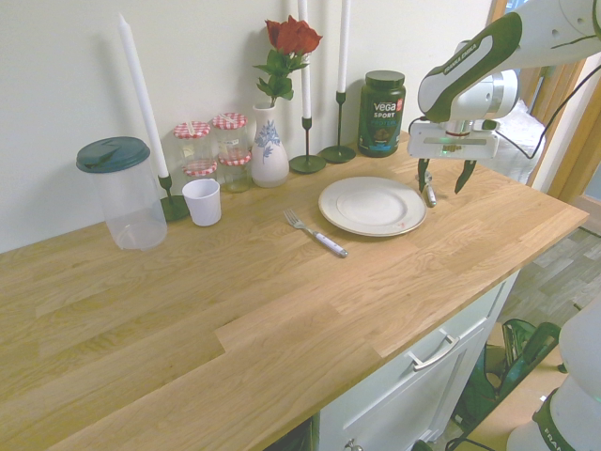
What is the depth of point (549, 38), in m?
0.465
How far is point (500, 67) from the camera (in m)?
0.531
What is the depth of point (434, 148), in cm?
84.6
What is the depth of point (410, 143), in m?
0.844
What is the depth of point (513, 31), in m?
0.489
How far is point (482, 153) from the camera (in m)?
0.841
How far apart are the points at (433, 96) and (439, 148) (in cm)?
21.3
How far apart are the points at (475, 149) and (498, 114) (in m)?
0.165
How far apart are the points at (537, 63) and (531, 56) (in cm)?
1.8
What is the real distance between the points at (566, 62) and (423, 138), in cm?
35.0
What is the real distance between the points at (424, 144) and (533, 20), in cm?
37.8
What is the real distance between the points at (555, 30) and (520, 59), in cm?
5.4
